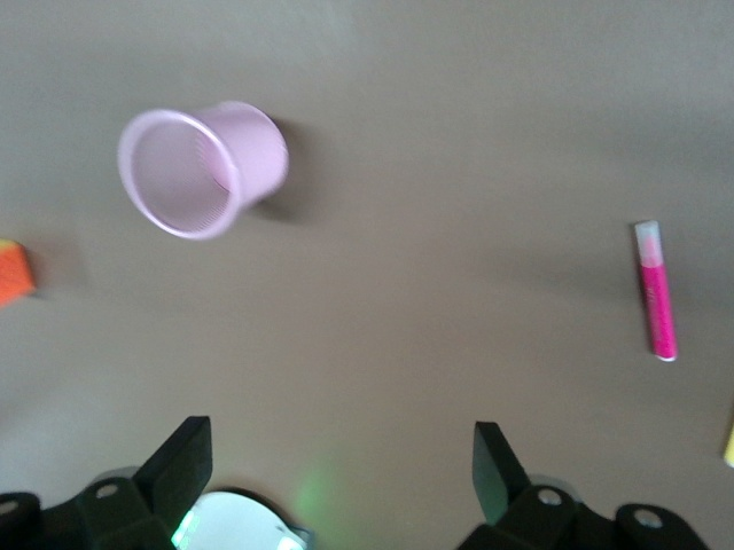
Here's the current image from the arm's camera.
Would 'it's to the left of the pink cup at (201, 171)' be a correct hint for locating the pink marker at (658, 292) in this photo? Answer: No
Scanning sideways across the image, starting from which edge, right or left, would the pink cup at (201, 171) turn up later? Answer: Right
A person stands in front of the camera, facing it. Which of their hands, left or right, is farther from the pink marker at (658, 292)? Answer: Right
